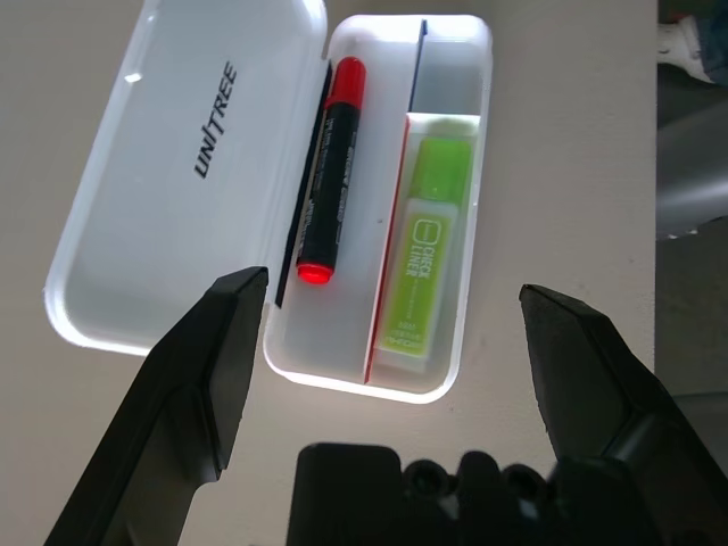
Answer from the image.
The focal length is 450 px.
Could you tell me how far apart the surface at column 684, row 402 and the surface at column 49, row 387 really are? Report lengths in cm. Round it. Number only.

43

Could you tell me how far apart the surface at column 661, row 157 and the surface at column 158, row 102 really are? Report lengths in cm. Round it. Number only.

41

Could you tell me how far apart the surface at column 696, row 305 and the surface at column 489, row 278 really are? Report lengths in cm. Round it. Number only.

81

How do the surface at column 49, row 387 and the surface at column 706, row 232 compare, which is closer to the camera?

surface at column 49, row 387

